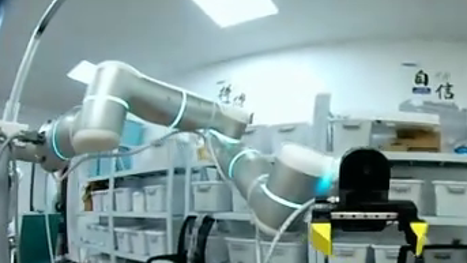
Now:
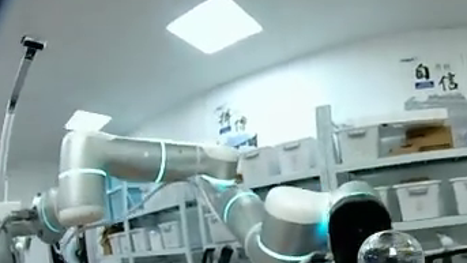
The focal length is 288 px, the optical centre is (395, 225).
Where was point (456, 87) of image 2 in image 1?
[452, 97]
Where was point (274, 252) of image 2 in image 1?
[277, 197]
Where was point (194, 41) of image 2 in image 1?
[211, 12]
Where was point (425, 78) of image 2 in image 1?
[423, 84]
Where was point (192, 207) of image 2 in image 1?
[179, 174]
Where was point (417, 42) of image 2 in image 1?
[419, 50]
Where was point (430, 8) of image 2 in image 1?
[440, 19]
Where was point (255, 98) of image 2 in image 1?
[258, 78]
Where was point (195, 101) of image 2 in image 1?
[198, 72]
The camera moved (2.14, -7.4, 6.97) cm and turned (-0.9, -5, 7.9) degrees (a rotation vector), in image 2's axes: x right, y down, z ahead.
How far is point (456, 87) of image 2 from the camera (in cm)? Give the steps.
Match in image 1: (452, 97)
Lens distortion: too large to triangulate
Estimated depth ≈ 215.8 cm
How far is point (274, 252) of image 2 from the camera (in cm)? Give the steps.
Match in image 1: (277, 197)
Lens distortion: too large to triangulate
Estimated depth ≈ 42.6 cm
